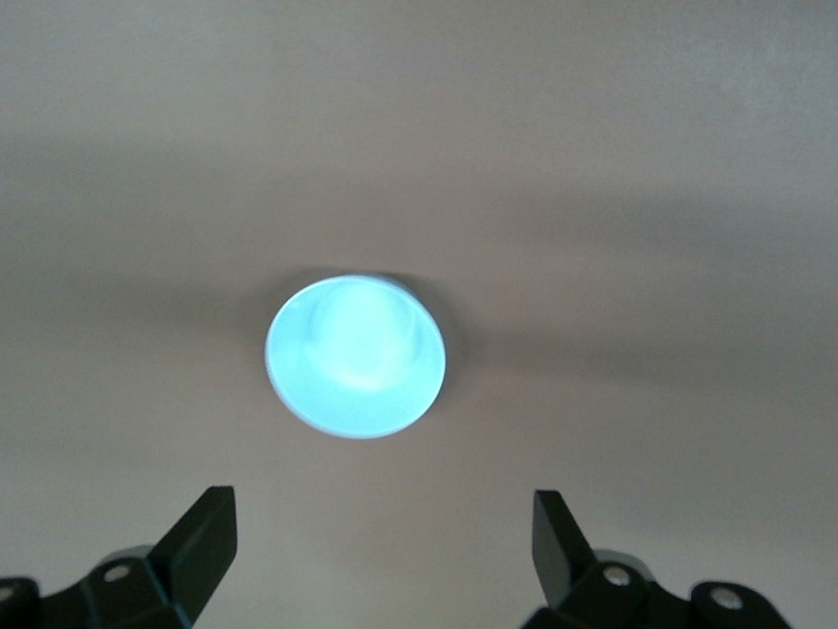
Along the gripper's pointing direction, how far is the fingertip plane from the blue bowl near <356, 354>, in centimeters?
I'd say 22.1 centimeters.
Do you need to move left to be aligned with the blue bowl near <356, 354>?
yep
